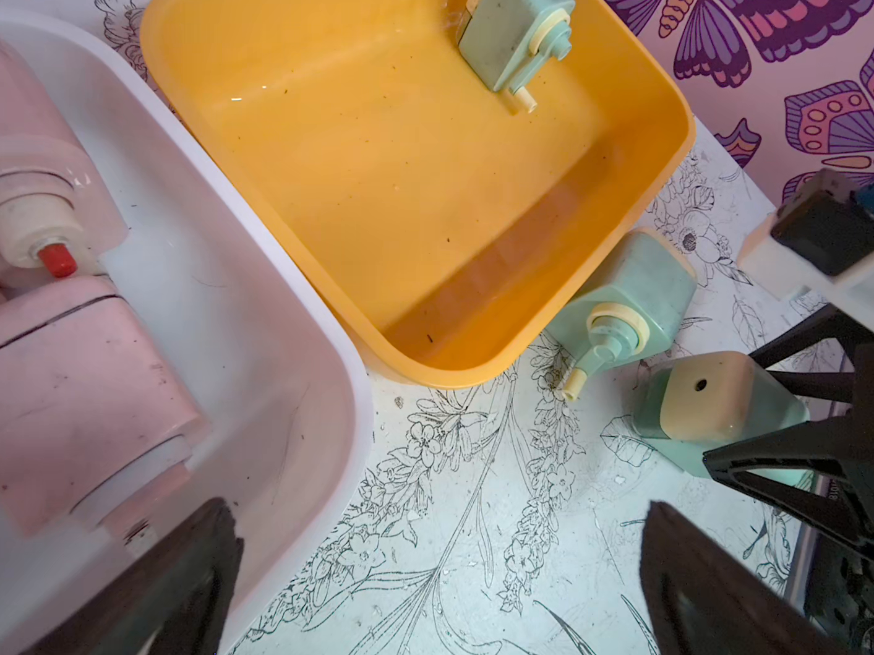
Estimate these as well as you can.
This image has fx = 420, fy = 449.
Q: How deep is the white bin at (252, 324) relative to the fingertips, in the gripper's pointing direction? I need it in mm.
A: around 131 mm
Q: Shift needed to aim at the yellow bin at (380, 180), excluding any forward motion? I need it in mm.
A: 42 mm left; 19 mm up
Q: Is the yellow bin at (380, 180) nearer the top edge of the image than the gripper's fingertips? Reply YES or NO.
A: YES
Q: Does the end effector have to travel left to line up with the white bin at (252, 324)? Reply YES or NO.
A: YES
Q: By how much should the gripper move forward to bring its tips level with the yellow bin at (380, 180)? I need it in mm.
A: around 228 mm
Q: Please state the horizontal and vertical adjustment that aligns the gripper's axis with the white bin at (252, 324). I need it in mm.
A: 101 mm left; 30 mm down
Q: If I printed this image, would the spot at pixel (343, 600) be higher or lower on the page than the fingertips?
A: lower
